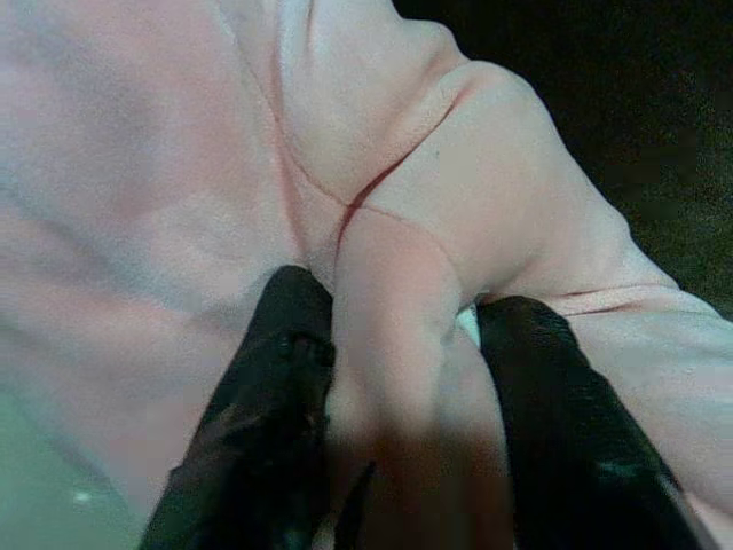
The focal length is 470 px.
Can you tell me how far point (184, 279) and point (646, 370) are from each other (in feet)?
0.303

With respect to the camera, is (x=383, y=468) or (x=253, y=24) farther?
(x=253, y=24)

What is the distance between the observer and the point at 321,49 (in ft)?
0.272

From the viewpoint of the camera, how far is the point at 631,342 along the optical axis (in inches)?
3.95

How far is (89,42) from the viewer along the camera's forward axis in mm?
74

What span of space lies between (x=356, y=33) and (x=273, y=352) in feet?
0.192

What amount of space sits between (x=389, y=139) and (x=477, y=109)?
18 millimetres

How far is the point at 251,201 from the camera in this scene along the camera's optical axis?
0.299 ft

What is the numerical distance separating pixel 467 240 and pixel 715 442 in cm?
5.5

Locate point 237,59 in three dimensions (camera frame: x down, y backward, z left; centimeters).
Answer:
(-3.8, -8.4, 2.3)

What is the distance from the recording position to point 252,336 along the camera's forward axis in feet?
0.244

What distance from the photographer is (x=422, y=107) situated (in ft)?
0.282

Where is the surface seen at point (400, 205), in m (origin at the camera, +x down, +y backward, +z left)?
(-0.011, -0.080, -0.006)

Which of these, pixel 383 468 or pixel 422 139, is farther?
pixel 422 139

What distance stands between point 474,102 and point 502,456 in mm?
62

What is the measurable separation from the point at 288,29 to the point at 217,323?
5.7cm

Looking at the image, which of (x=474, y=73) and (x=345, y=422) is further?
(x=474, y=73)

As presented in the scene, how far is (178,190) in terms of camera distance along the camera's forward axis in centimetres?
8.6

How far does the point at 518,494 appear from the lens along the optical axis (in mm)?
64

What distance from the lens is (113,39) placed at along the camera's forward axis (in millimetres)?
76

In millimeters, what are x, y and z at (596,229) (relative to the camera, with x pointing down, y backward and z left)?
(-9, -109, -54)
